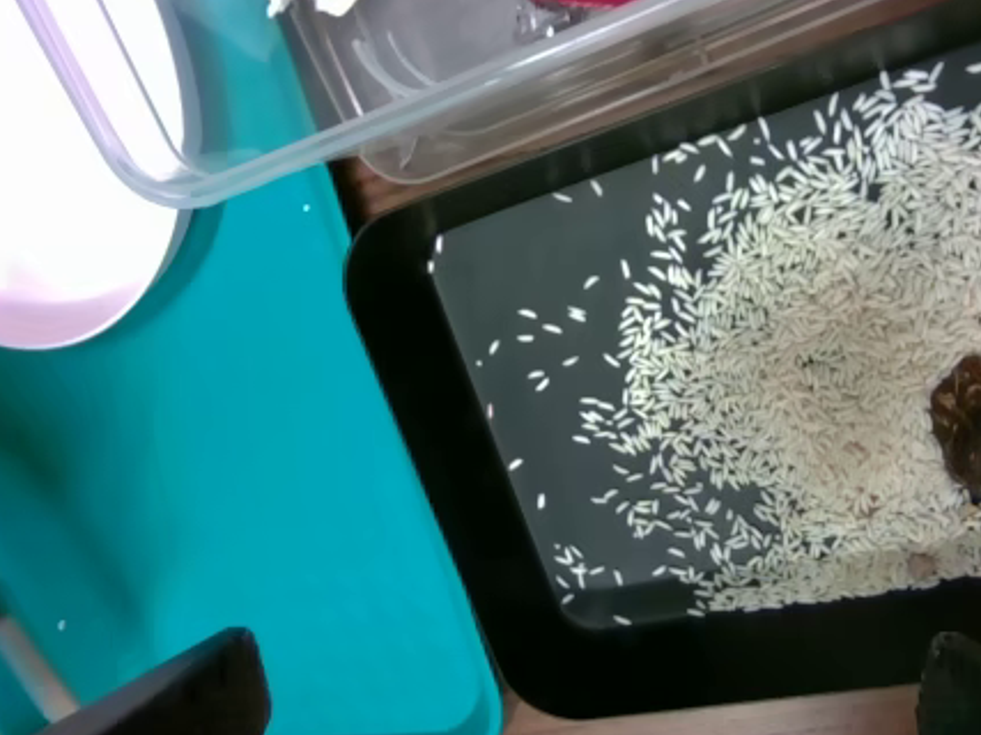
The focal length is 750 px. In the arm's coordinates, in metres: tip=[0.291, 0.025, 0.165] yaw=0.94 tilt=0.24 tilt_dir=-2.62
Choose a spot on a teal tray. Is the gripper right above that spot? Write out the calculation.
Teal tray: at (164, 469)
Spot straight below the gripper: (701, 344)
Offset right in the image ~ -0.233 m
Offset up in the image ~ -0.073 m
Image right, in the arm's axes = (cos(yaw), sin(yaw)) = (cos(0.94), sin(0.94)) = (0.590, 0.808)
Image up, in the arm's axes = (-sin(yaw), cos(yaw)) = (-0.808, 0.590)
Move = offset right * image right + offset up * image up = -0.233 * (0.590, 0.808) + (-0.073) * (-0.808, 0.590) = (-0.078, -0.231) m
New position = tip + move = (0.291, 0.025) + (-0.078, -0.231) = (0.213, -0.206) m
Length of the move = sqrt((-0.078)**2 + (-0.231)**2) = 0.244 m
Lined up (within 0.02 m)? 0.244 >= 0.02, so no
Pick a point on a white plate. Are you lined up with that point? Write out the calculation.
White plate: at (14, 242)
Spot straight below the gripper: (701, 344)
Offset right in the image ~ -0.281 m
Offset up in the image ~ 0.025 m
Image right, in the arm's axes = (cos(yaw), sin(yaw)) = (cos(0.94), sin(0.94)) = (0.590, 0.808)
Image up, in the arm's axes = (-sin(yaw), cos(yaw)) = (-0.808, 0.590)
Move = offset right * image right + offset up * image up = -0.281 * (0.590, 0.808) + 0.025 * (-0.808, 0.590) = (-0.186, -0.212) m
New position = tip + move = (0.291, 0.025) + (-0.186, -0.212) = (0.105, -0.187) m
Length of the move = sqrt((-0.186)**2 + (-0.212)**2) = 0.282 m
Lined up (within 0.02 m)? 0.282 >= 0.02, so no
